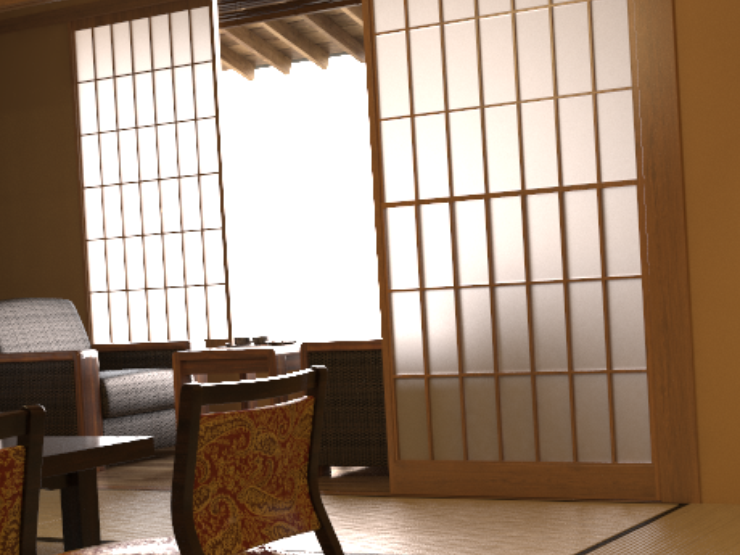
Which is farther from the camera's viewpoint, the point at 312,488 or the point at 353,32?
the point at 353,32

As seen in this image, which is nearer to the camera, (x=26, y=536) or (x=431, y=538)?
(x=26, y=536)

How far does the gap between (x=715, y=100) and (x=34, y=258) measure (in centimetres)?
479

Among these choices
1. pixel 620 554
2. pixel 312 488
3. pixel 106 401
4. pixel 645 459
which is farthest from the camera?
pixel 645 459

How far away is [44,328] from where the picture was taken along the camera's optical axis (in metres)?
6.82

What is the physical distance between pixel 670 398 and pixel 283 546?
127 cm

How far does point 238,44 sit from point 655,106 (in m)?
5.09

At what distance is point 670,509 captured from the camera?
4.26 meters

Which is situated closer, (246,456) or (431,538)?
(246,456)

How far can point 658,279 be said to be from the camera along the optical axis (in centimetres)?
437

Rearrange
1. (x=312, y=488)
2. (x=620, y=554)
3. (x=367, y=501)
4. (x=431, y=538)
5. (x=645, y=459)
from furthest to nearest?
(x=645, y=459) > (x=367, y=501) > (x=431, y=538) > (x=620, y=554) > (x=312, y=488)

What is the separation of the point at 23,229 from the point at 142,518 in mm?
3732

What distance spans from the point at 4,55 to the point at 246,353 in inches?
124

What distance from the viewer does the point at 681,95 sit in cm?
434

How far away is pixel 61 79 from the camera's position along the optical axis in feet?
26.0

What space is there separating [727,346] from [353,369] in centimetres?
160

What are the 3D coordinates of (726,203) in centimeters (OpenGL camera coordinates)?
(107, 22, -427)

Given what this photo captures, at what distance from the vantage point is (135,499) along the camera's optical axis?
5201 millimetres

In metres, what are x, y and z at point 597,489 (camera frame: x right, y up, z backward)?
(0.73, -0.68, -4.52)

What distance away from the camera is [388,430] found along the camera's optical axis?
4920 millimetres

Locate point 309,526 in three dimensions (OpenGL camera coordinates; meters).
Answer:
(-0.13, -0.55, -3.12)

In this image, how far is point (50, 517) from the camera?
4.89 m

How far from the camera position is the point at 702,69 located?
4301mm
